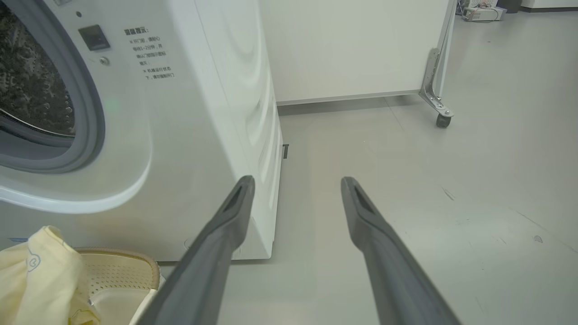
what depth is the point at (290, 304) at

38.7 cm.

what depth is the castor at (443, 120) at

69.9 cm.

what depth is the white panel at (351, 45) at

69.6 cm.

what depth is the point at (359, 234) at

8.1 cm.

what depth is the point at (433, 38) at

68.9 cm.

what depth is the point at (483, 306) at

34.7 cm.

